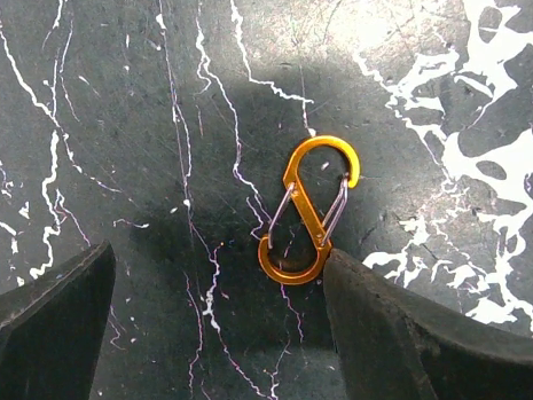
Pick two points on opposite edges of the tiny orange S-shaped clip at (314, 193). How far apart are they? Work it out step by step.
True span ≈ 5.1 cm
Edge pixels: (280, 282), (336, 138)
Apparent span = √((336 - 280)² + (282 - 138)²) = 155 px
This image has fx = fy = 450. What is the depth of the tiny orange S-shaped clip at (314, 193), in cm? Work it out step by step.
Distance from the camera = focal length · true span / apparent span = 450 · 5.1 / 155 = 14.8 cm
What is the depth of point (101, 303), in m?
0.137
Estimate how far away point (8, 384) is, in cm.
7.9
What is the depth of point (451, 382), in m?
0.067
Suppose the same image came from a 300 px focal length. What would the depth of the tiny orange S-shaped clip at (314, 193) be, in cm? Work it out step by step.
Distance from the camera = focal length · true span / apparent span = 300 · 5.1 / 155 = 9.9 cm
